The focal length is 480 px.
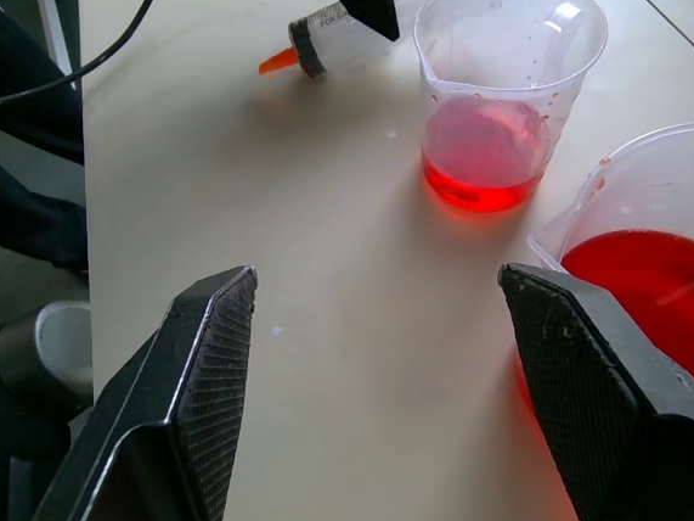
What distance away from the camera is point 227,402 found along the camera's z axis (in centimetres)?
7.8

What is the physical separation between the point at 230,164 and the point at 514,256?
17.7 centimetres

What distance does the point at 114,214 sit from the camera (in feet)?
0.967

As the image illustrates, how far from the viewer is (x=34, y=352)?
343mm

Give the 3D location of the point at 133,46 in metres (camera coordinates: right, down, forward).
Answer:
(-0.164, -0.164, 0.360)

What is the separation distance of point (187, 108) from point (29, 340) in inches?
8.08

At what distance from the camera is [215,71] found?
33.7 cm

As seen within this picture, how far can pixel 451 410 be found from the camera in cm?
21.8

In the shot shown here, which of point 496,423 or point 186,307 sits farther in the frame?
point 496,423

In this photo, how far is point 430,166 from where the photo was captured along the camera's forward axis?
0.846ft

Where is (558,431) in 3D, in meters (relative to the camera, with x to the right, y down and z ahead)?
(0.034, 0.027, 0.078)

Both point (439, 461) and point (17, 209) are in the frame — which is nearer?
point (439, 461)

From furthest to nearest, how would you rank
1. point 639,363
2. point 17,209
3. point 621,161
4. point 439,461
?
point 17,209 > point 439,461 > point 621,161 > point 639,363

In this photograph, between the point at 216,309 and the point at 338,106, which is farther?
the point at 338,106

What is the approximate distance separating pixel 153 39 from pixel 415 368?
31.3cm

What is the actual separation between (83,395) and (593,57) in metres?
0.393

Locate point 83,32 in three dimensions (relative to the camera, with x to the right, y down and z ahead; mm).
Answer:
(-209, -181, 372)

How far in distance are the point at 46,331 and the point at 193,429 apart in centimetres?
35.9

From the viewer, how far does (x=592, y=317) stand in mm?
71

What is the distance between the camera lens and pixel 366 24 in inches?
11.06

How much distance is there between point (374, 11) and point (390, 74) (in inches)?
1.97

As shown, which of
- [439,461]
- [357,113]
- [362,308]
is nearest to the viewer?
[439,461]

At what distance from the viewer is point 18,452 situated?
1.026ft
